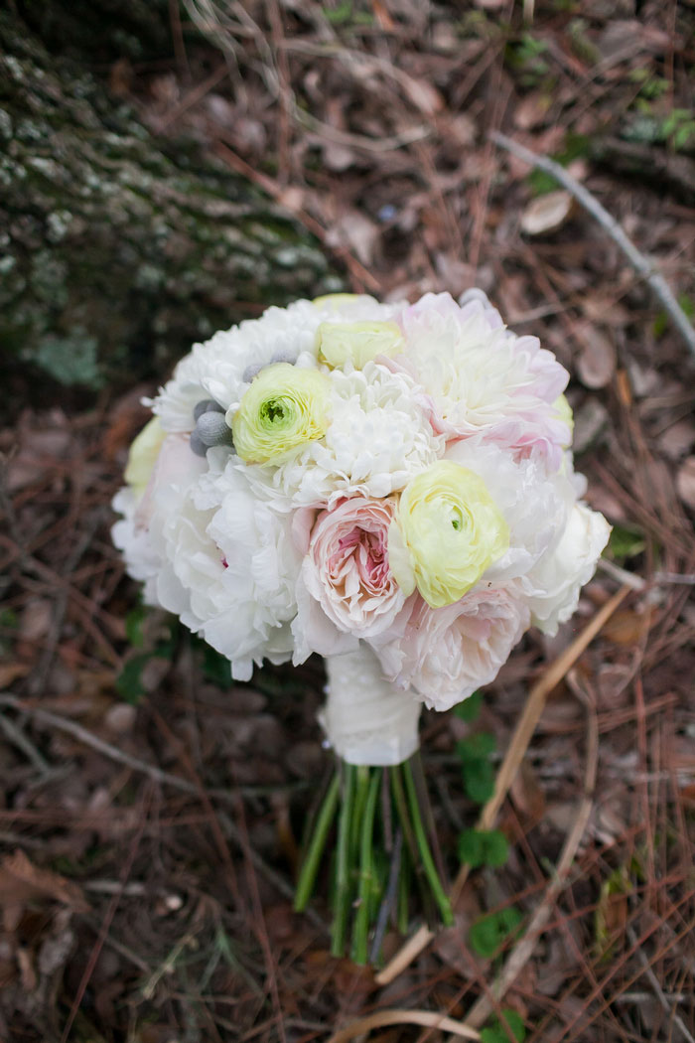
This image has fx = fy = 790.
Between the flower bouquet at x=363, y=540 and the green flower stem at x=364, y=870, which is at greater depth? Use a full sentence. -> Ranking the flower bouquet at x=363, y=540 and the green flower stem at x=364, y=870 by depth, the farther comes out as the green flower stem.
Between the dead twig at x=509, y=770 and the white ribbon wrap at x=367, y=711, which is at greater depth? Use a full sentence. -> Ranking the dead twig at x=509, y=770 and the white ribbon wrap at x=367, y=711 by depth, the farther comes out as the dead twig.
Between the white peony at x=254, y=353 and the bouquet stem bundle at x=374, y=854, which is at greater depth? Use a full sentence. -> Ranking the white peony at x=254, y=353 and the bouquet stem bundle at x=374, y=854 by depth, the farther comes out as the bouquet stem bundle.
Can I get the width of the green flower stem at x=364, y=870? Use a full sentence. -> The estimated width of the green flower stem at x=364, y=870 is 0.6 cm.
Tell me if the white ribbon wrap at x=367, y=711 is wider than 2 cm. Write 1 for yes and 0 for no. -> 1
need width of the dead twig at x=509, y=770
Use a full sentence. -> The dead twig at x=509, y=770 is roughly 0.9 cm across.
